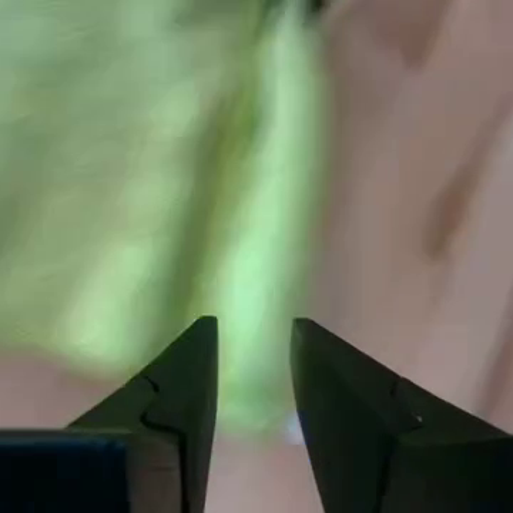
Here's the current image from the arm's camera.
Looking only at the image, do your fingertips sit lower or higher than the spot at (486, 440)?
Higher.
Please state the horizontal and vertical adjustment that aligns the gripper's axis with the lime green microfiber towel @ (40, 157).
6.2 centimeters left, 3.8 centimeters up.
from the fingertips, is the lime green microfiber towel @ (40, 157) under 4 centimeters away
Nope.
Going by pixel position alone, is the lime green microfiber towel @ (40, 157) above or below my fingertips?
Above.
